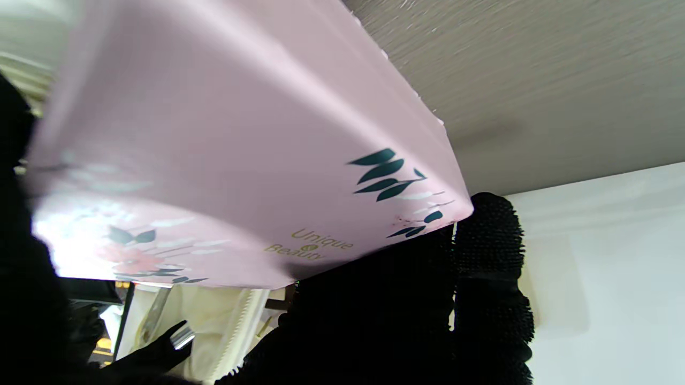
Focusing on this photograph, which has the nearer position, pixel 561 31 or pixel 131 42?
pixel 131 42

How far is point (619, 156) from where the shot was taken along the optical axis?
1.043ft

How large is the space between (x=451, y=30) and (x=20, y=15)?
0.268 meters

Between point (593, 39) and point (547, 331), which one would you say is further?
point (547, 331)

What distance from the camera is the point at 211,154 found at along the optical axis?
0.183ft

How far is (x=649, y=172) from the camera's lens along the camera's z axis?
0.343 metres

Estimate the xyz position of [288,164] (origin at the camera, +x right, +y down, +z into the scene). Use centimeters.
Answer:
(-1.0, -0.8, 6.1)

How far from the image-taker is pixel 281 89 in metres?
0.046

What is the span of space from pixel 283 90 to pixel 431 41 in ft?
0.581

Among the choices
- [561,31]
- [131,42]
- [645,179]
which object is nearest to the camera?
[131,42]

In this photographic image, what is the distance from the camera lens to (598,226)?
14.20 inches

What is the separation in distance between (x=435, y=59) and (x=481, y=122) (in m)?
0.100

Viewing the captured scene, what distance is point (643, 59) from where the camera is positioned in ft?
0.622

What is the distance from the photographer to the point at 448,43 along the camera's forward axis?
7.31 inches

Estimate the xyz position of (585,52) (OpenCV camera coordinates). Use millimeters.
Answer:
(163, -99, 188)

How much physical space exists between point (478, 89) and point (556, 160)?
7.26 inches

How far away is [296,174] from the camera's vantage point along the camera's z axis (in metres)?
0.065
